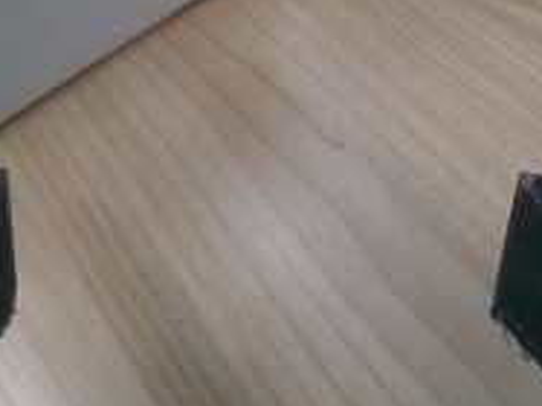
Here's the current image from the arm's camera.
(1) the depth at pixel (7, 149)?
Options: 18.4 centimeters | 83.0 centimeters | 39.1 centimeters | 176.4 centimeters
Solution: 18.4 centimeters
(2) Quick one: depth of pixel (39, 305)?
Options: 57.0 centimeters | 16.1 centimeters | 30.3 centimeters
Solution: 16.1 centimeters
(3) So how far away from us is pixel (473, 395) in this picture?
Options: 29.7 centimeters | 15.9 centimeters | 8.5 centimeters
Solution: 15.9 centimeters
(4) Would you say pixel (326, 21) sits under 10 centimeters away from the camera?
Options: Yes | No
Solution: No
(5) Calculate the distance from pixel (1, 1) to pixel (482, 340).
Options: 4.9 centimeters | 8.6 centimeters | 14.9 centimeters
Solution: 14.9 centimeters
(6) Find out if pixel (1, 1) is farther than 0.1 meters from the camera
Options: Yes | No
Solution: Yes
